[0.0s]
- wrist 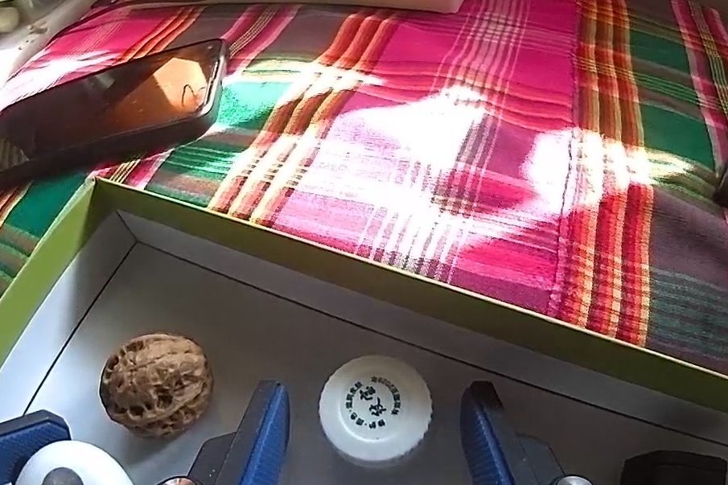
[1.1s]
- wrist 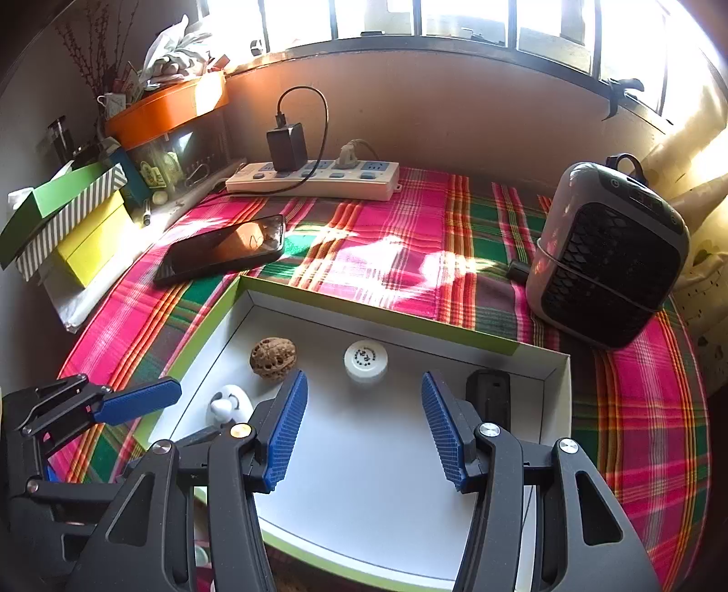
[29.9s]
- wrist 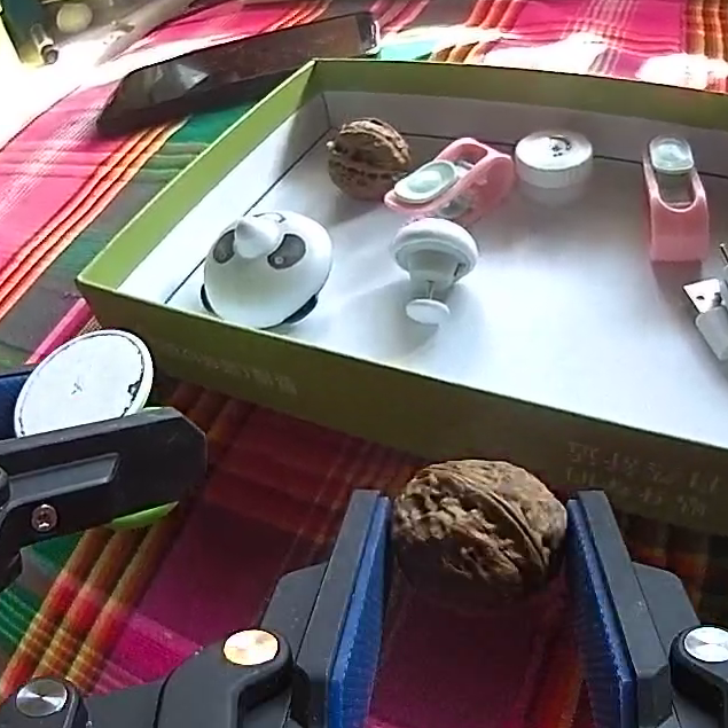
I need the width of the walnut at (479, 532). around 1.1in
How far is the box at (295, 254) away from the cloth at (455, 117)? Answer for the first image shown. around 4.1in
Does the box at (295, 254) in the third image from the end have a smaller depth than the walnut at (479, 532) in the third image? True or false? false
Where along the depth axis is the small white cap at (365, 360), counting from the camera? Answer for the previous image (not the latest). around 6.6in
